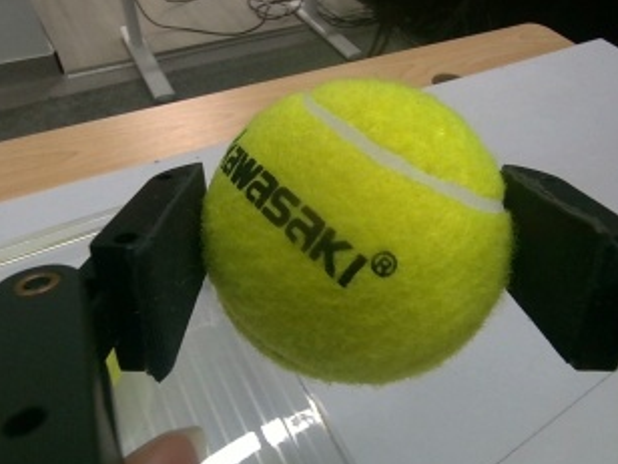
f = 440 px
Input: What distance separates the spot at 524,151 from the camera?
1. 39.9 cm
2. 25.7 cm
3. 96.2 cm
4. 62.0 cm
Output: 1
Input: dist the spot at 149,129 to the spot at 552,326?
1. 23.3 cm
2. 39.5 cm
Output: 2
Input: Ranking the spot at 360,258 and the spot at 438,384 by distance from the camera, which comes out farther?
1. the spot at 438,384
2. the spot at 360,258
Output: 1
Input: So how far away from us is the spot at 149,129 in this picture?
1. 40.9 cm
2. 76.0 cm
3. 141.1 cm
Output: 1
Input: So how far away from us is the spot at 552,326 in this picture?
1. 20.4 cm
2. 13.3 cm
3. 8.7 cm
Output: 3
Input: is the spot at 283,133 further away than 19 cm from cam
1. Yes
2. No
Output: 2
Input: What's the range from the camera to the spot at 414,246?
1. 8.1 cm
2. 25.4 cm
3. 14.4 cm
Output: 1
Input: How far do you reckon the spot at 524,151 is from the spot at 360,258?
1. 22.6 cm
2. 38.0 cm
Output: 2
